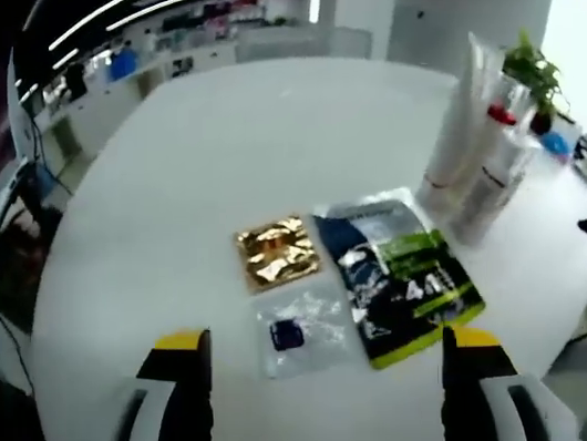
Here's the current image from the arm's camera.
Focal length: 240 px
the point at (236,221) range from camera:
22.8 cm
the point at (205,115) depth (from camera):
41.9 cm
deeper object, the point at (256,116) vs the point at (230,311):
the point at (256,116)
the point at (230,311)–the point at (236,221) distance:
9.2 cm
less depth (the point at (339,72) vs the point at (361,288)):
the point at (361,288)
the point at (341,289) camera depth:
17.6 cm
